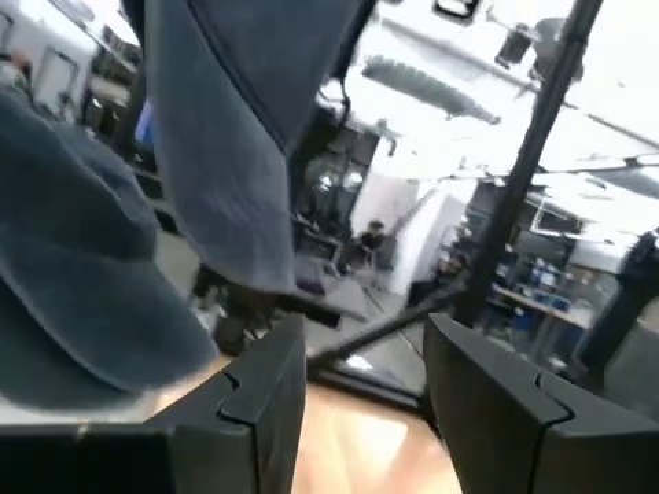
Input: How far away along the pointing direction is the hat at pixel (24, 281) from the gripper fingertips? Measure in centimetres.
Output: About 8.7 cm, forward only.
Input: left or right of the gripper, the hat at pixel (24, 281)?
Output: My answer: left.
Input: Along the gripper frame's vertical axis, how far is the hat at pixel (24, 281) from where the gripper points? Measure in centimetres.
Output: Shift 2.6 cm down.
